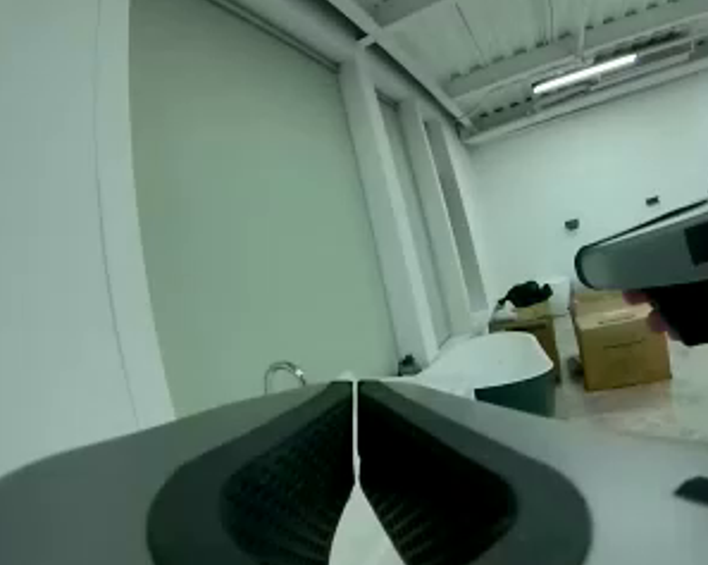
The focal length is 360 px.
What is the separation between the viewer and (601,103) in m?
4.027

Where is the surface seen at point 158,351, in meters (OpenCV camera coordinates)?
(-0.437, 0.167, 0.764)

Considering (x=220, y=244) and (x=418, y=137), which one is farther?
(x=418, y=137)

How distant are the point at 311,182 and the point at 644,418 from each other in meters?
2.229

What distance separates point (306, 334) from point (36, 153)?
43.90 inches

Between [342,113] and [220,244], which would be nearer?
[220,244]

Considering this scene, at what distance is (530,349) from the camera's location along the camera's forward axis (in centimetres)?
194.1

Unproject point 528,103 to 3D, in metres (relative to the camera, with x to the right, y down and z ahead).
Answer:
(2.487, -2.452, 4.346)

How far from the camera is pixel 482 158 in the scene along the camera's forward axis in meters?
4.928

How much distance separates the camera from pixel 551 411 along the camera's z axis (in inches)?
58.19

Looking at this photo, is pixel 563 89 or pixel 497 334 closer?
pixel 497 334

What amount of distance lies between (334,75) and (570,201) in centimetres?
403.8

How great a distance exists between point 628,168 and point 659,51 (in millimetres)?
1619

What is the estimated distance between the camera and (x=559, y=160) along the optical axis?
176.75 inches

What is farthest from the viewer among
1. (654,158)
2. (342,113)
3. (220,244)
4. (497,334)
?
(654,158)

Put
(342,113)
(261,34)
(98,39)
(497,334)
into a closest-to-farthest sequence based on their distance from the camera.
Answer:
(98,39), (261,34), (342,113), (497,334)

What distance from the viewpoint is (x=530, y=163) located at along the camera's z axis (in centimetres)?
466.6

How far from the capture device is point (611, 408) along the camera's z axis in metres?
1.911

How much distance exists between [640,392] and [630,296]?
8.333ft

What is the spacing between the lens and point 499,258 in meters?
5.005

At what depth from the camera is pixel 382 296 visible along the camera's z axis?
84.63 inches

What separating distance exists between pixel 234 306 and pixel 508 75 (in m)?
3.684

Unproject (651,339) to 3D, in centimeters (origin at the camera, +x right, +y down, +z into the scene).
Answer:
(192.0, 44.6, 197.5)
